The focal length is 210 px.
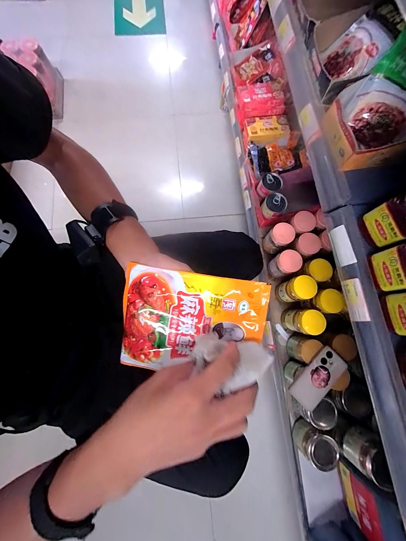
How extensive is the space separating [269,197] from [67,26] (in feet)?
6.225

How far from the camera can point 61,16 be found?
4.510 feet

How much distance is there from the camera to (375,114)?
395 mm

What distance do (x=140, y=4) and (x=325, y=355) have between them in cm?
222.8

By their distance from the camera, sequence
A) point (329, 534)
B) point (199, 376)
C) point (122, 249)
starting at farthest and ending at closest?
point (329, 534) > point (122, 249) > point (199, 376)

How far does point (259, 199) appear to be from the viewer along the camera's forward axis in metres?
0.759

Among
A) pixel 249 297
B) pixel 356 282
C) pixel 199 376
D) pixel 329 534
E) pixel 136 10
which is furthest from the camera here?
pixel 136 10

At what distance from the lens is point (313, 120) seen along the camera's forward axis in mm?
465

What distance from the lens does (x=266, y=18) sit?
0.849 metres

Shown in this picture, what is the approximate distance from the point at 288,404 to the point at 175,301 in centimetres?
64.7

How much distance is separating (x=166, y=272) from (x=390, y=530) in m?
0.745

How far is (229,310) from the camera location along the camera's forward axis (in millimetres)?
251

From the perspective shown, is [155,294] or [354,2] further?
[354,2]

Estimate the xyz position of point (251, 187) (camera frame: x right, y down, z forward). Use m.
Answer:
(0.189, -0.323, 0.804)

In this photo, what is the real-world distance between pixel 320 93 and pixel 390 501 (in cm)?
89.0

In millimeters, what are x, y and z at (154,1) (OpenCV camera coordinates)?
(-315, -1732, 1323)

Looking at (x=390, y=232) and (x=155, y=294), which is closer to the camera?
(x=155, y=294)

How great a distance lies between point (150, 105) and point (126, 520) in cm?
216.6

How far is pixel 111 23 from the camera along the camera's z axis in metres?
1.361

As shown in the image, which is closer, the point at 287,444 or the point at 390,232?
the point at 390,232

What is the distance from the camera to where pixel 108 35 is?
1339 mm

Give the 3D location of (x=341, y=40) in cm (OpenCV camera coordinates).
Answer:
(31.8, -52.7, 47.0)

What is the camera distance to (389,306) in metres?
0.338
